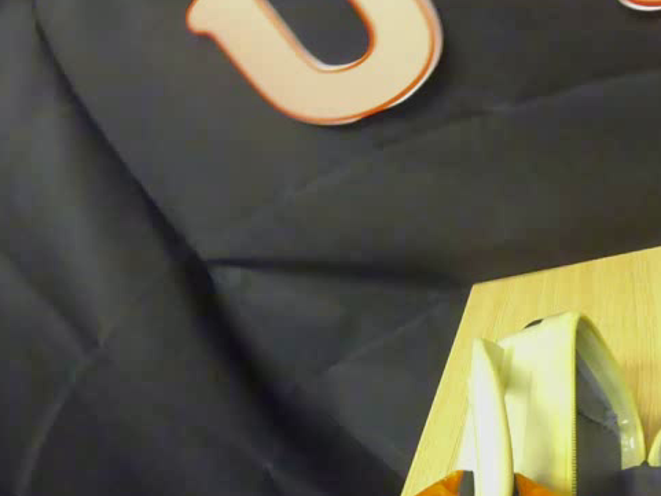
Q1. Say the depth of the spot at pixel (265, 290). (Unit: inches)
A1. 33in

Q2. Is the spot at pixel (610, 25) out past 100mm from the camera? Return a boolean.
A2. true

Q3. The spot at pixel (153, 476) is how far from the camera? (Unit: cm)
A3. 66cm

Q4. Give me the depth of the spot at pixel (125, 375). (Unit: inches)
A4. 27in

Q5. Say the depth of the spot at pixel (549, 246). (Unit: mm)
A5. 595mm

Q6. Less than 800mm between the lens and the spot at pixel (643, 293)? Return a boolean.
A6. true

